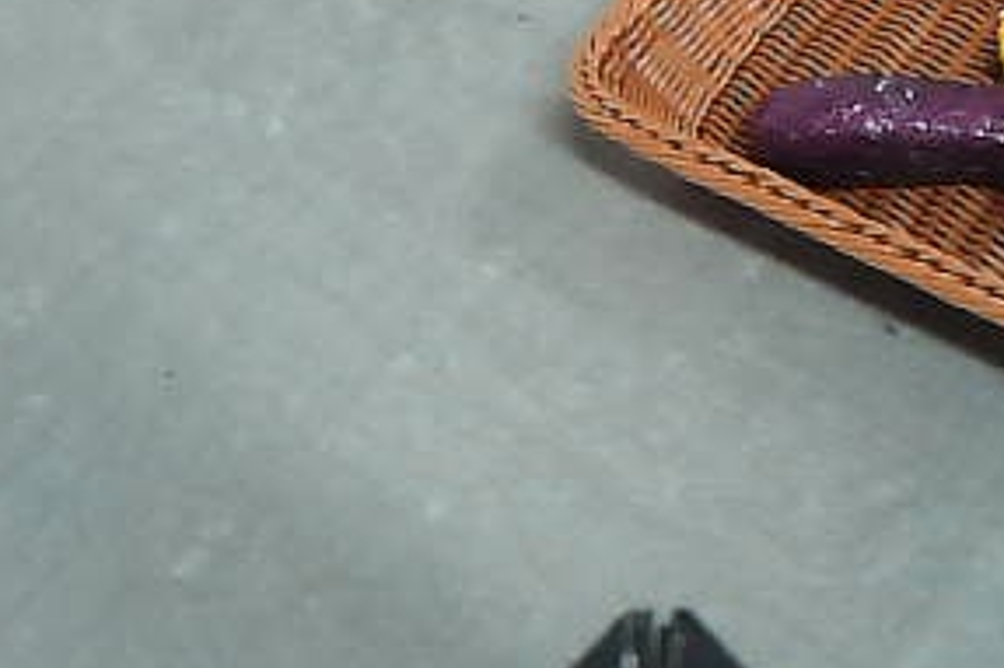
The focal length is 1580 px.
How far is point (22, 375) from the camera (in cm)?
67.1
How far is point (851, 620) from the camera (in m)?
0.543
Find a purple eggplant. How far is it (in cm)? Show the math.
Position in the image: (834, 131)
Opposite edges: (927, 78), (927, 183)
Size in the image = 183 − 78 = 105 px
Real size ≈ 3.9 cm
Depth = focal length × real size ÷ size in the image = 1580 × 3.9 ÷ 105 = 58.7 cm
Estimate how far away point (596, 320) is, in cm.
63.0
